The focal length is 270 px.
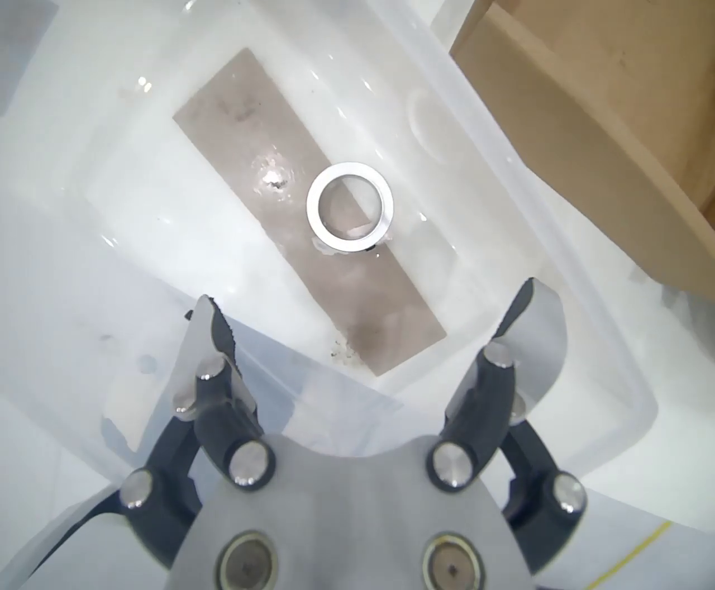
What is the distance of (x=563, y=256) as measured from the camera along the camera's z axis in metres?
0.17

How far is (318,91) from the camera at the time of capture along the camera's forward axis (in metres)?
0.14

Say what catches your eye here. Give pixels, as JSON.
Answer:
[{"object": "metal ring", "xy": [350, 209]}]

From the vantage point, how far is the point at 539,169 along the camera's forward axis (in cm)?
15.0

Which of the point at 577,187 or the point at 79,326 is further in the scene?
the point at 79,326

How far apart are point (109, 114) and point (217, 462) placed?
0.671 ft

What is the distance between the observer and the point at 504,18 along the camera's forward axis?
0.265ft

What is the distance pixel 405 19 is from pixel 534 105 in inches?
3.48

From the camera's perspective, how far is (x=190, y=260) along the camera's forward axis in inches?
6.90

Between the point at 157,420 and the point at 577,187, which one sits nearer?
the point at 577,187

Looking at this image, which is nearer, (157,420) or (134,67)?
(134,67)

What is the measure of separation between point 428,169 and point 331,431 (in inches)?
8.23

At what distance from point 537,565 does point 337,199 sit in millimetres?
167

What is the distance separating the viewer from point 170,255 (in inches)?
6.86

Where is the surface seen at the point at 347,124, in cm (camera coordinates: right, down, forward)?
(-0.5, -9.1, 15.0)

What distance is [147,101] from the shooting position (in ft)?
0.48

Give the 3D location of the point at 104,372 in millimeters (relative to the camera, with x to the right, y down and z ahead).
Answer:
(-205, 72, 204)

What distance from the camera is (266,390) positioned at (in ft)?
0.68
